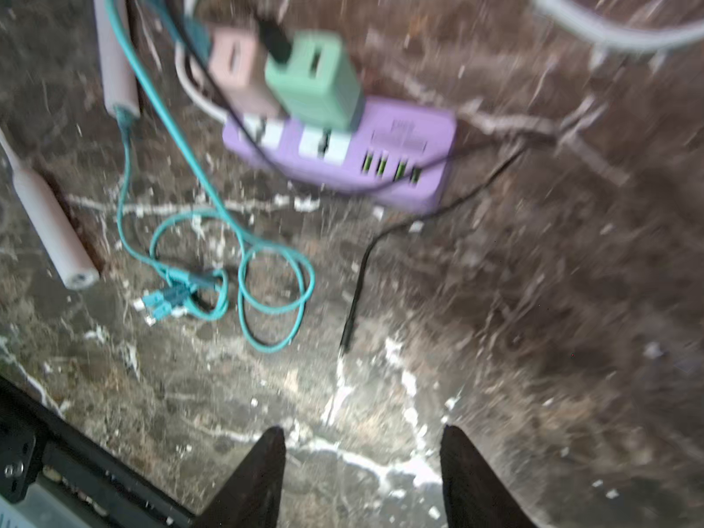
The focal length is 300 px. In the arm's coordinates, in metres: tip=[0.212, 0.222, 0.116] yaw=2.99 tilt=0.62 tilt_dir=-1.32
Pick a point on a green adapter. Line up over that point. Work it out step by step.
Green adapter: at (314, 77)
Going straight down, the gripper lands at: (404, 368)
Offset right in the picture ≈ -0.034 m
Offset up in the picture ≈ 0.144 m
Picture right, in the arm's axes = (cos(yaw), sin(yaw)) = (cos(2.99), sin(2.99)) = (-0.989, 0.151)
Picture up, in the arm's axes = (-sin(yaw), cos(yaw)) = (-0.151, -0.989)
Move = offset right · picture right + offset up · picture up = -0.034 · (-0.989, 0.151) + 0.144 · (-0.151, -0.989) = (0.012, -0.148) m
New position = tip + move = (0.212, 0.222) + (0.012, -0.148) = (0.224, 0.074) m
Distance to move = √(0.012² + (-0.148)²) = 0.148 m
Already lined up (within 0.02 m)? 0.148 ≥ 0.02, so no
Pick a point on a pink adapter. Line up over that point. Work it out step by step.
Pink adapter: at (236, 63)
Going straight down, the gripper lands at: (404, 368)
Offset right in the picture ≈ -0.079 m
Offset up in the picture ≈ 0.159 m
Picture right, in the arm's axes = (cos(yaw), sin(yaw)) = (cos(2.99), sin(2.99)) = (-0.989, 0.151)
Picture up, in the arm's axes = (-sin(yaw), cos(yaw)) = (-0.151, -0.989)
Move = offset right · picture right + offset up · picture up = -0.079 · (-0.989, 0.151) + 0.159 · (-0.151, -0.989) = (0.054, -0.169) m
New position = tip + move = (0.212, 0.222) + (0.054, -0.169) = (0.266, 0.053) m
Distance to move = √(0.054² + (-0.169)²) = 0.177 m
Already lined up (within 0.02 m)? 0.177 ≥ 0.02, so no
